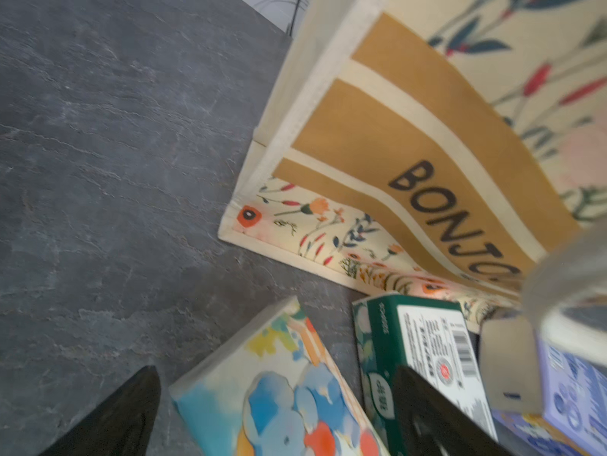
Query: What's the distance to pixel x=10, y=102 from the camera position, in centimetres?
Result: 18 centimetres.
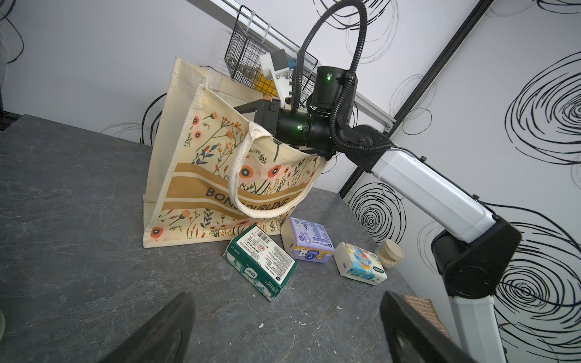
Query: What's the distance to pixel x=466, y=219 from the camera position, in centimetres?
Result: 31 centimetres.
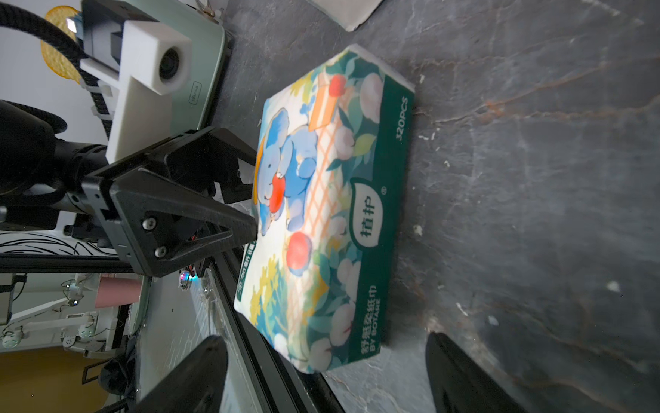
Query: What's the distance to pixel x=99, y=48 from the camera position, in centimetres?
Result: 14 centimetres.
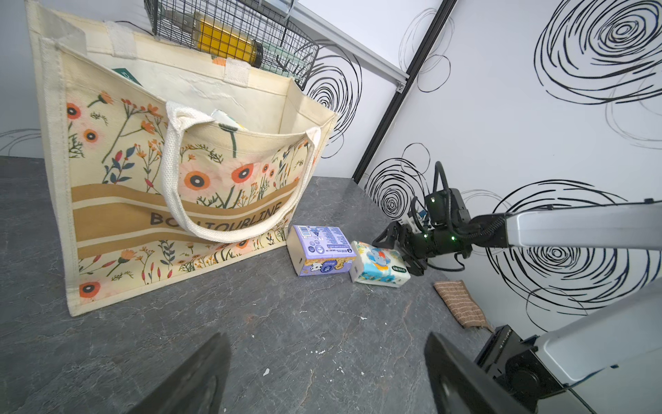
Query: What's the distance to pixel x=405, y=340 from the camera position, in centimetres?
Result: 49 centimetres.
